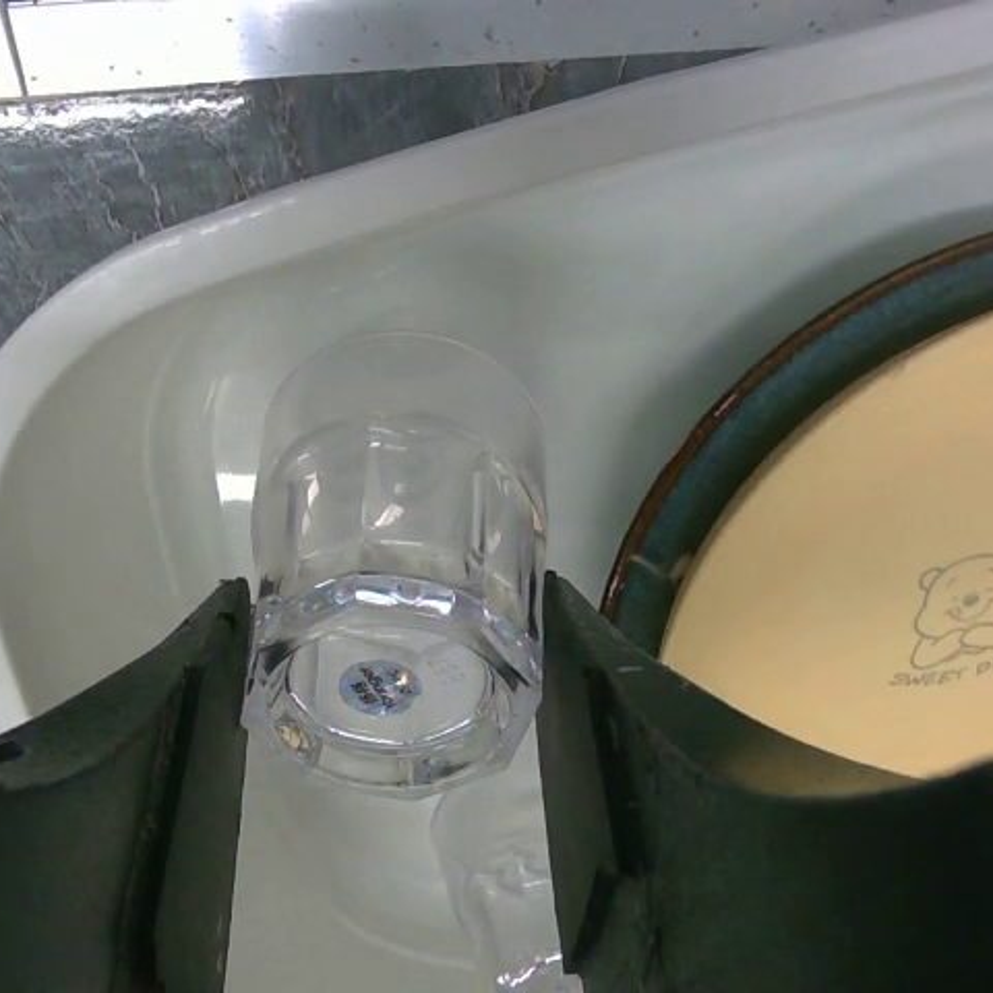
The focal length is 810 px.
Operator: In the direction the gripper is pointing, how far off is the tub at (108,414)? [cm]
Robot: 4.0
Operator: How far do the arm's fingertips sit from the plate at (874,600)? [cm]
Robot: 15.4
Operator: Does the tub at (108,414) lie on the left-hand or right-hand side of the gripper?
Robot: left
